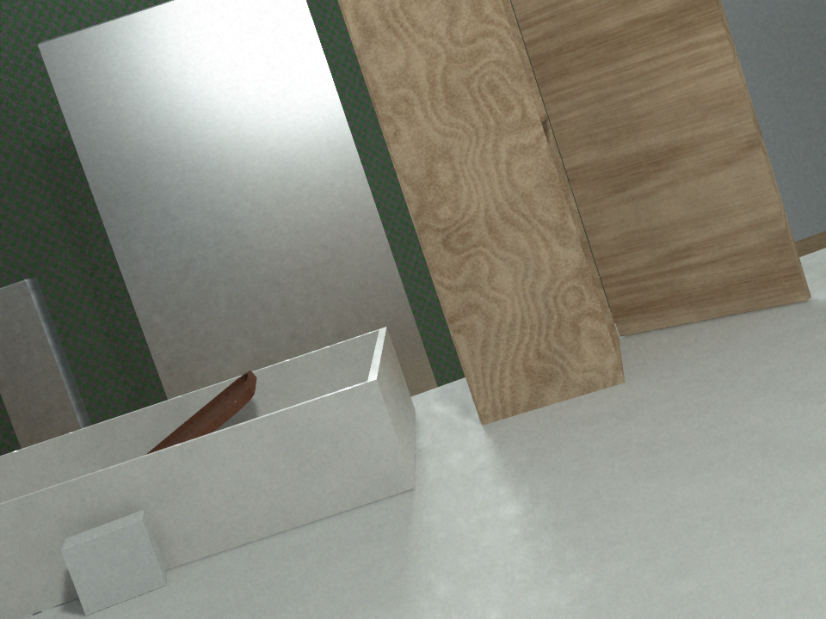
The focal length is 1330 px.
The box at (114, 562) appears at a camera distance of 131 cm.
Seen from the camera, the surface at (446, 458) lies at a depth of 146 cm.
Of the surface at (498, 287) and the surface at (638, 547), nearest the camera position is the surface at (638, 547).
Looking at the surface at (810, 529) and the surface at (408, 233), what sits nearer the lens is the surface at (810, 529).
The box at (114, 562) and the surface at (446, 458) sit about 37 cm from each other.
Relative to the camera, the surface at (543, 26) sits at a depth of 173 cm.
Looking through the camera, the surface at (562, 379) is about 154 cm away.
